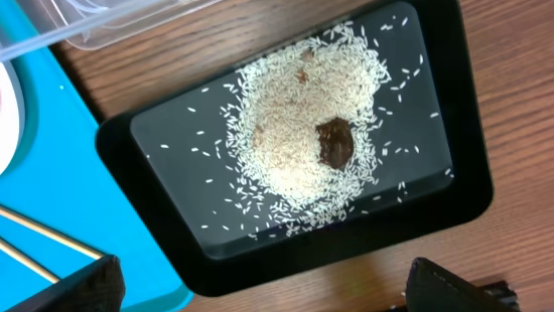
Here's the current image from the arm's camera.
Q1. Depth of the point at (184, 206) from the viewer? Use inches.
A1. 12.2 in

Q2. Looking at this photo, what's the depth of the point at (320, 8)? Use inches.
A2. 9.7 in

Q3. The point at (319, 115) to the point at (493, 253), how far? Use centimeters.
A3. 23.1 cm

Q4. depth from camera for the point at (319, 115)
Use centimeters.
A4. 27.2 cm

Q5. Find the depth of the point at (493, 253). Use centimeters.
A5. 33.3 cm

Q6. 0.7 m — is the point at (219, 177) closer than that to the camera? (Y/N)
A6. Y

